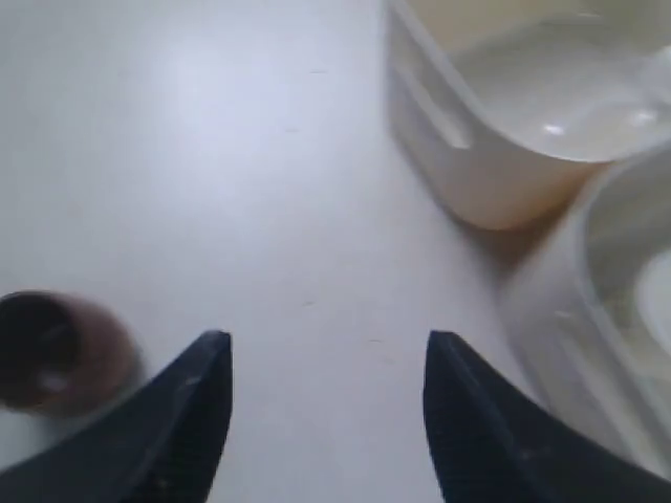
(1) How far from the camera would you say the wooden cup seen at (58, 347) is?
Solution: 34.0 centimeters.
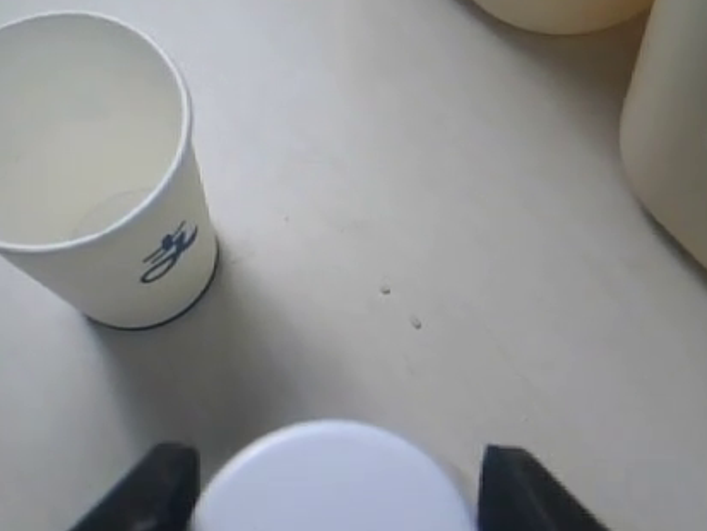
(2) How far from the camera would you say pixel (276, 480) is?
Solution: 10.5 centimeters.
